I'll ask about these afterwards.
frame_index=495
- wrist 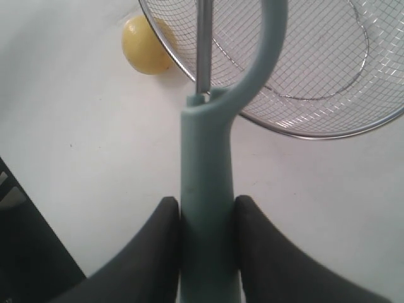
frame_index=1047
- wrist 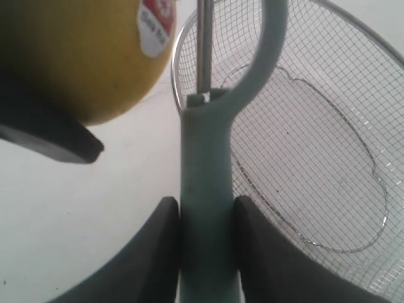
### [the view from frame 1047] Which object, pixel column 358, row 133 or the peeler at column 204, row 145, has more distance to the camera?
Pixel column 358, row 133.

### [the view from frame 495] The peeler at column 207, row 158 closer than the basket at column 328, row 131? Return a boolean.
True

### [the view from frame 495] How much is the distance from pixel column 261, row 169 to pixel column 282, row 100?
Approximately 0.075 m.

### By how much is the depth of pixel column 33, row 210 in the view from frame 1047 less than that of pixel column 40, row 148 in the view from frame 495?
0.129 m.

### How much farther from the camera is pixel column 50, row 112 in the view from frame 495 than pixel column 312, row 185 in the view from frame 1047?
0.090 m.

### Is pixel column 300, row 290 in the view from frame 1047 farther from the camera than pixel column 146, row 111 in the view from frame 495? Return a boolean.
False

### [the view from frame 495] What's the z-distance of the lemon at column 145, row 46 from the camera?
Approximately 0.316 m.

